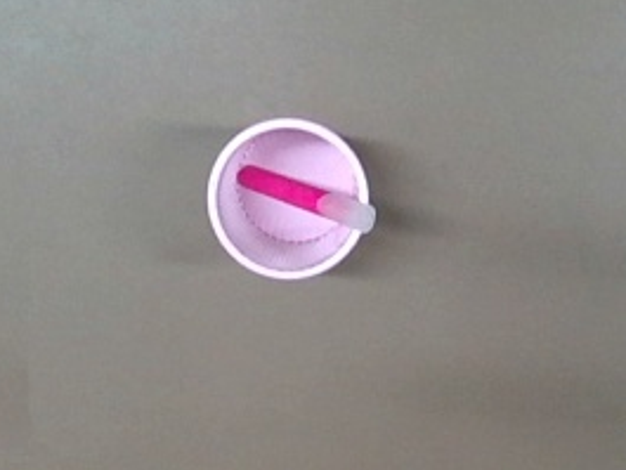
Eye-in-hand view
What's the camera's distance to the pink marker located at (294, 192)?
55.3 centimeters

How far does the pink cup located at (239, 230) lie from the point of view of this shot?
56.2 centimeters

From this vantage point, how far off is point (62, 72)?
61.0 centimeters

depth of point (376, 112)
61.0 centimeters

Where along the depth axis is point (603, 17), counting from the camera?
59.8 centimeters

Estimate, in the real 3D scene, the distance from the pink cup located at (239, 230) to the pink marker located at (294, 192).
4.1 centimeters

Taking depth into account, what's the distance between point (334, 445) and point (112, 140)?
25.8 centimeters

